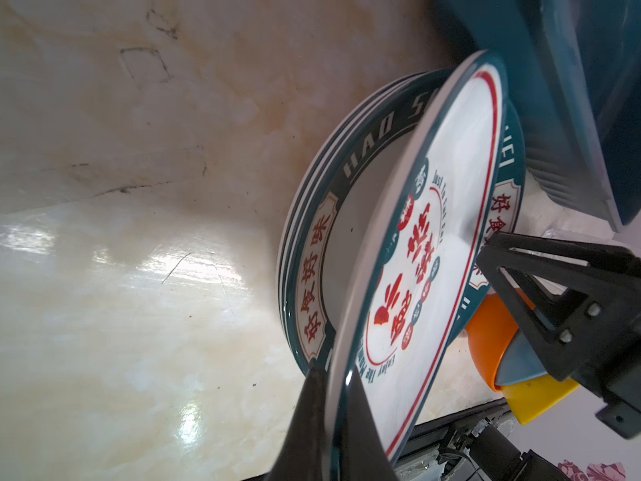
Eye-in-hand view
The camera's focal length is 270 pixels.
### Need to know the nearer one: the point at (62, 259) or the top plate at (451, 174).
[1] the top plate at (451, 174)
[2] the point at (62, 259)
[2]

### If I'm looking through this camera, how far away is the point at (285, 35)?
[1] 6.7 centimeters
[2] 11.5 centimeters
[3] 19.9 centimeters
[2]

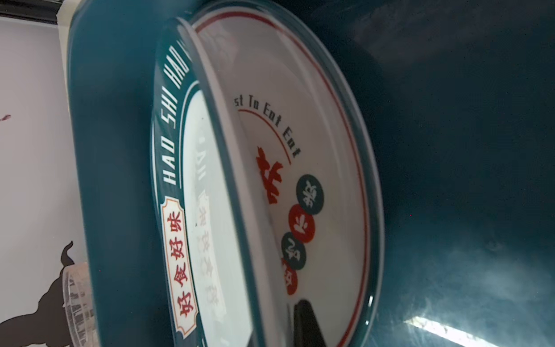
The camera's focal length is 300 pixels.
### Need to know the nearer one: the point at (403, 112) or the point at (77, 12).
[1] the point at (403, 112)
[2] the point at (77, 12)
[1]

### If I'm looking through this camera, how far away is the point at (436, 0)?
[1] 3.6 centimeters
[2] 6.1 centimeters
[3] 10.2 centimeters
[3]

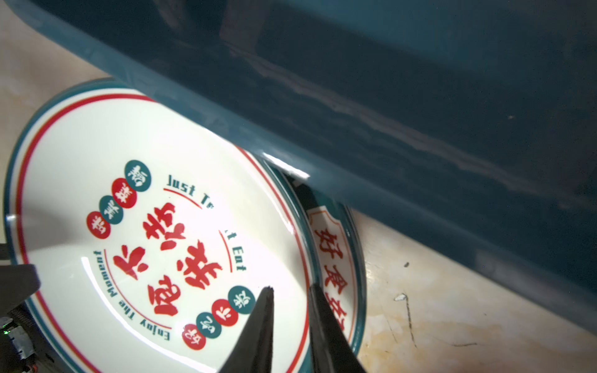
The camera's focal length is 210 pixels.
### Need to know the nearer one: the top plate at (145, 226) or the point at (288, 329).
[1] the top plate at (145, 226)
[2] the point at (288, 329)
[2]

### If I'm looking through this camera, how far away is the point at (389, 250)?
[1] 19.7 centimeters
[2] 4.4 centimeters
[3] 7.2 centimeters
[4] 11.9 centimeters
[4]

